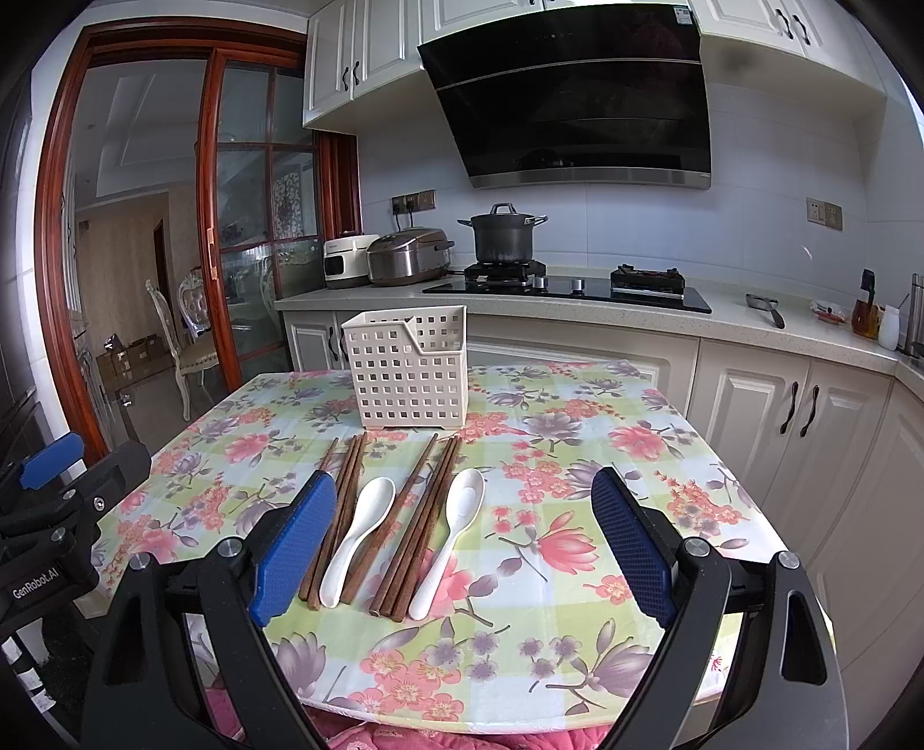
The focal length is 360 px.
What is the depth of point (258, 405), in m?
0.56
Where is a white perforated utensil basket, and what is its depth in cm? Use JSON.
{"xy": [408, 370], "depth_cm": 43.2}
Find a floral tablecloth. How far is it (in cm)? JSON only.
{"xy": [578, 439], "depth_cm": 42.3}
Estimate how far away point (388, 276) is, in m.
1.27
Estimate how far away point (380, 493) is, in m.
0.33
